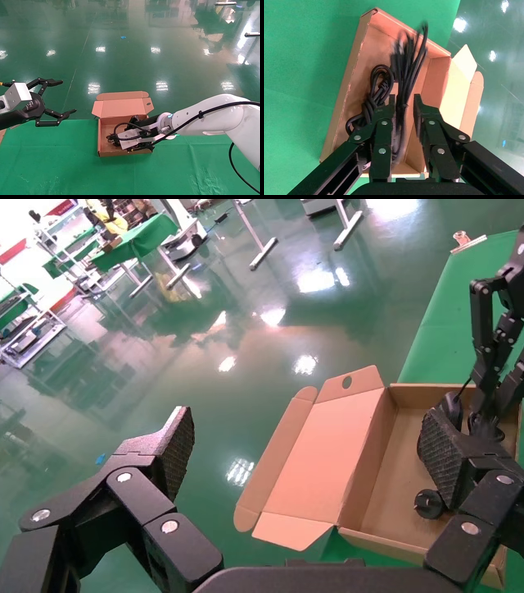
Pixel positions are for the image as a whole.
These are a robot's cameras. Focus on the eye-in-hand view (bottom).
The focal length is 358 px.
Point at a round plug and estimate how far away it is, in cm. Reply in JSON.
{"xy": [427, 500], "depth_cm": 43.6}
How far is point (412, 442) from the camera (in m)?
0.515
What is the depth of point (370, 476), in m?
0.500
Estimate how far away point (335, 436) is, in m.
0.563
